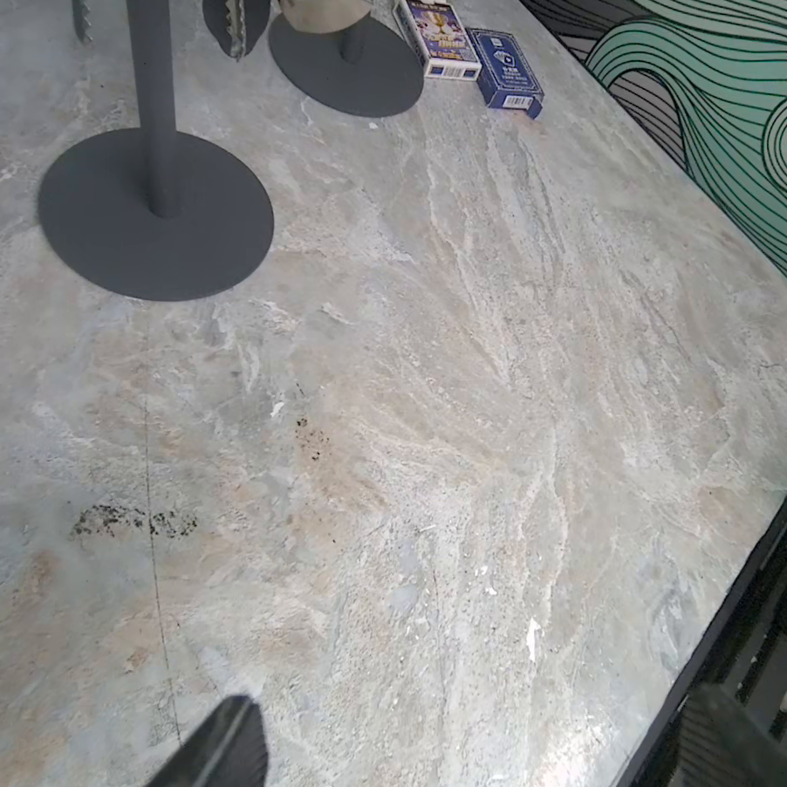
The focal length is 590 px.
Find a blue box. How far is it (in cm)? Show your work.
Pixel: (510, 88)
Edges: (480, 28), (521, 110)
Size in pixels = √((521 - 480)² + (110 - 28)²) = 92 px
True size ≈ 10.1 cm
Distance from the camera = focal length · true size / size in pixels = 590 · 10.1 / 92 = 64.8 cm
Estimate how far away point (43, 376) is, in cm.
32.7
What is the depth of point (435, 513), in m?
0.37
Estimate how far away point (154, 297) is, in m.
0.37
